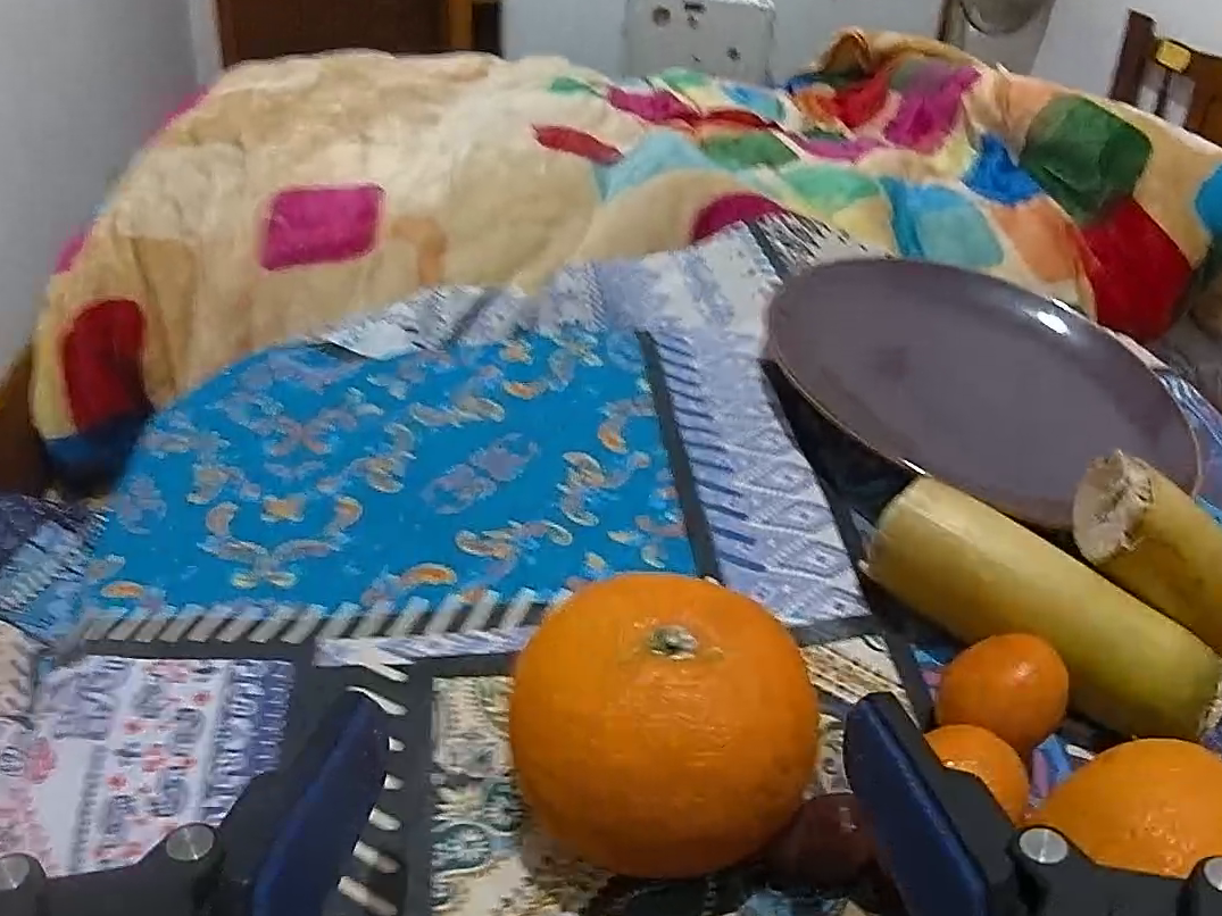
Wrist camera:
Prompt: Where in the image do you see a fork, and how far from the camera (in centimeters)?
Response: I can't tell, because I don't see any fork.

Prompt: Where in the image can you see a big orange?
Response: (663,723)

